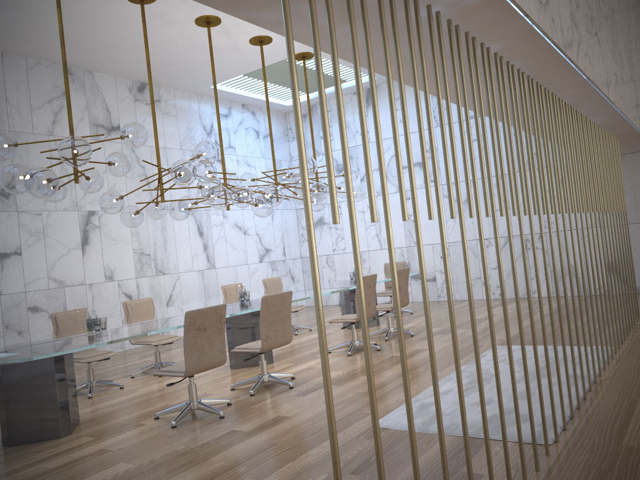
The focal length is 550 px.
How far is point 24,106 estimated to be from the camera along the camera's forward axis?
880cm

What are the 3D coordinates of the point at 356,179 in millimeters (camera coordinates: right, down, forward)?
(611, -1019, 9268)

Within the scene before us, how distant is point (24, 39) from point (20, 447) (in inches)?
245

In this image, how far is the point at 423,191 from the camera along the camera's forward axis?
12174 millimetres

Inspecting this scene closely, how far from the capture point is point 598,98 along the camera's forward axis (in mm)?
5108

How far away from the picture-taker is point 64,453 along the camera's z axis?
4434 mm

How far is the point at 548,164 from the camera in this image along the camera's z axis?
4.08 m

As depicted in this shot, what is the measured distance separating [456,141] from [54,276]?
8122mm

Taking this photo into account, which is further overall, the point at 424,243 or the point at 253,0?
the point at 424,243

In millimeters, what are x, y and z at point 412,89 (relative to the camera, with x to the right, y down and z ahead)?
(2044, -3323, 12204)

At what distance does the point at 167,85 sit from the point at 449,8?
932 centimetres

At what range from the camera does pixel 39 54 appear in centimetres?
885

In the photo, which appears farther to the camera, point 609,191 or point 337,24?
point 609,191

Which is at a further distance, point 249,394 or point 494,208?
point 249,394

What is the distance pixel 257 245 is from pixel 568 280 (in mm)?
6657

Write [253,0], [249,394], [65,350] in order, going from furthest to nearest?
[249,394], [65,350], [253,0]

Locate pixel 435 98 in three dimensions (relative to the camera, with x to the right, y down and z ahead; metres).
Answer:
(2.48, -3.04, 11.91)

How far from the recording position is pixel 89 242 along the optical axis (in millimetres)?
9473

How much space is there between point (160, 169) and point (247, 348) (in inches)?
87.5

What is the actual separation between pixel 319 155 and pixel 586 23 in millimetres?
9511

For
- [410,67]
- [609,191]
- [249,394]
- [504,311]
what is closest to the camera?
[504,311]

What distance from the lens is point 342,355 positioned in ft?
23.7

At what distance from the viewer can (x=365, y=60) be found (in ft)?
11.0
